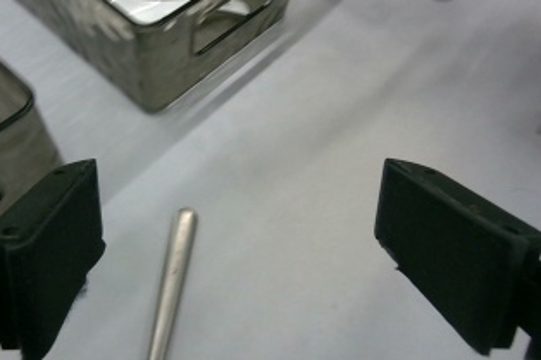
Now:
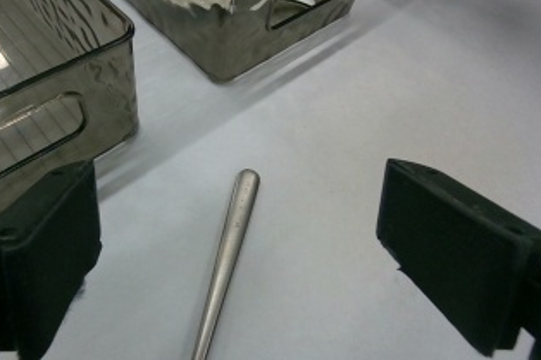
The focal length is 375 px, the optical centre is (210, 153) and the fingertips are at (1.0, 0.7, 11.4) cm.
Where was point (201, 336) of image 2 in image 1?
out of view
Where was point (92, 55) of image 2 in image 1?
out of view
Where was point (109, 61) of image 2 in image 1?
[13, 134]
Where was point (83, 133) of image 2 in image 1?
[2, 201]
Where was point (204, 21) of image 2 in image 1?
[123, 55]
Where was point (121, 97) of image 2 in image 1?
[36, 160]
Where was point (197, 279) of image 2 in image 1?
[138, 334]
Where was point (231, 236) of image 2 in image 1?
[169, 285]
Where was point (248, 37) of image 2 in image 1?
[173, 66]
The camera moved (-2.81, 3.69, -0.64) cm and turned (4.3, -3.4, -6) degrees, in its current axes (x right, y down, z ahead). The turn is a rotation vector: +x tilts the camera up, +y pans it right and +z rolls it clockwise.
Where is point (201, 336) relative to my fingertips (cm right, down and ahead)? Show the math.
In image 1: out of view, so can't triangulate
Depth ≈ 16.9 cm
Right of the camera = (x − centre x) × depth ÷ focal length = (201 − 210) × 16.9 ÷ 375 = -0.4 cm
Down from the camera = (y − centre y) × depth ÷ focal length = (336 − 153) × 16.9 ÷ 375 = 8.2 cm
From the fingertips = (right, down, depth) − fingertips = (-0.4, 8.2, 16.9) − (1.0, 0.7, 11.4) = (-1.4, 7.5, 5.5) cm
Would the fingertips close on that exact spot? no
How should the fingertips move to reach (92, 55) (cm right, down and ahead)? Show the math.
In image 1: out of view, so can't triangulate
Depth ≈ 15.8 cm
Right of the camera = (x − centre x) × depth ÷ focal length = (92 − 210) × 15.8 ÷ 375 = -5.0 cm
Down from the camera = (y − centre y) × depth ÷ focal length = (55 − 153) × 15.8 ÷ 375 = -4.1 cm
From the fingertips = (right, down, depth) − fingertips = (-5.0, -4.1, 15.8) − (1.0, 0.7, 11.4) = (-6.0, -4.8, 4.4) cm
Would the fingertips close on that exact spot? no
